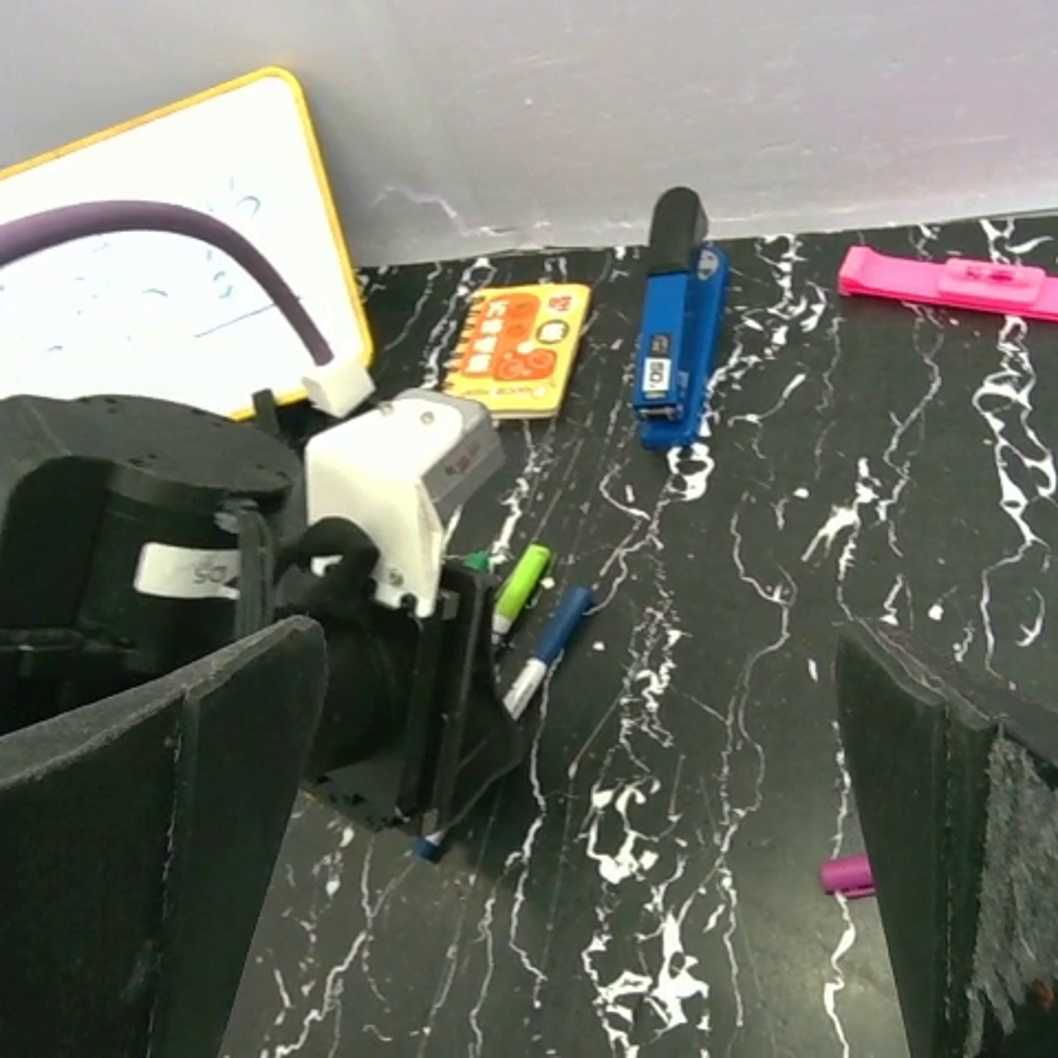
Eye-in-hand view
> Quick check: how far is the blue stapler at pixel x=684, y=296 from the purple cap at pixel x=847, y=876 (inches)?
approx 11.8 in
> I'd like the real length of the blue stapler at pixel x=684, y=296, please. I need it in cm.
Somewhere around 15.0 cm.
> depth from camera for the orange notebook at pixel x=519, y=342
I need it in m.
It's roughly 0.537 m from the lens.
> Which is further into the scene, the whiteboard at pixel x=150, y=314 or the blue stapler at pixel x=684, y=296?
Probably the whiteboard.
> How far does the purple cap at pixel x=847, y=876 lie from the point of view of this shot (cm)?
I'd estimate 32.4 cm.
